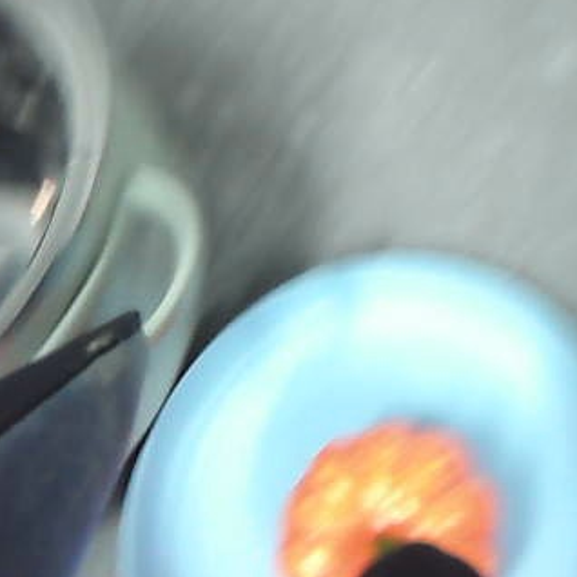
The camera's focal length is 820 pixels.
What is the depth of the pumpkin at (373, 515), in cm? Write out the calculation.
Actual size ≈ 7.4 cm
Opposite edges: (284, 532), (494, 493)
Size in the image = sqrt((494 - 284)^2 + (532 - 493)^2) = 214 px
Distance = focal length * actual size / size in the image = 820 * 7.4 / 214 = 28.4 cm
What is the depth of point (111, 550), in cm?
33.3
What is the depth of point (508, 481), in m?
0.336
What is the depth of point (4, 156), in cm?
39.4
